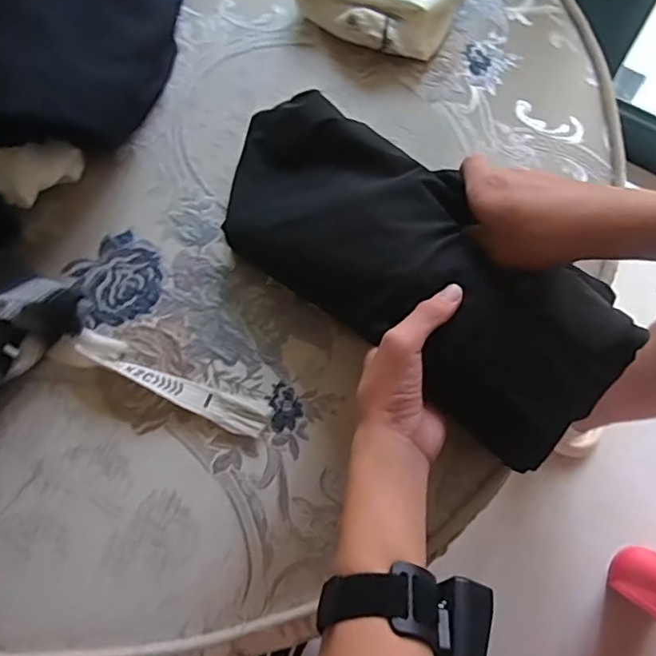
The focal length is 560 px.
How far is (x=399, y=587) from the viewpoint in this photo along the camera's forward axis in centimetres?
27.9

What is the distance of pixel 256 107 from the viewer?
1.616ft

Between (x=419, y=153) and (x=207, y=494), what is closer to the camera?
(x=207, y=494)

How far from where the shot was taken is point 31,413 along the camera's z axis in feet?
1.365

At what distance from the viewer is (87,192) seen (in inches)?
18.85

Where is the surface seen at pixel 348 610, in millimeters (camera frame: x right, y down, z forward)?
(10, 139, 274)

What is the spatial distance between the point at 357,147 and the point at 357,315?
0.454 feet

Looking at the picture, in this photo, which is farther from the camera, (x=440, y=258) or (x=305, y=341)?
(x=305, y=341)

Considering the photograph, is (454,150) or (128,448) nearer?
(128,448)

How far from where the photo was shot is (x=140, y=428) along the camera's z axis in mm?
410

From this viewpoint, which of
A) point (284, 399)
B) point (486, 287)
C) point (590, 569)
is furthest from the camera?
point (590, 569)

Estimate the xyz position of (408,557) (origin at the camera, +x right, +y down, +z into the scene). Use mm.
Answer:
(43, 121, 293)

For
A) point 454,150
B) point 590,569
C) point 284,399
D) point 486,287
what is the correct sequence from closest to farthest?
point 486,287 < point 284,399 < point 454,150 < point 590,569

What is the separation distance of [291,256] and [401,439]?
0.501 feet

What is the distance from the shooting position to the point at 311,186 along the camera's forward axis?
415 millimetres

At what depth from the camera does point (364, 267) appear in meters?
0.381

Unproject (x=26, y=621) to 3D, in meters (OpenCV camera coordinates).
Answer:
(-0.206, 0.201, 0.386)

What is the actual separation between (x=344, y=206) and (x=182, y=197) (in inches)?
5.88

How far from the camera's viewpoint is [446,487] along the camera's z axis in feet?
1.347

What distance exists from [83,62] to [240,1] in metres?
0.167

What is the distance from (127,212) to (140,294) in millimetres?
75

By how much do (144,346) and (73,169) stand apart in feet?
0.524

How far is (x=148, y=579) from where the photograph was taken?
385 millimetres
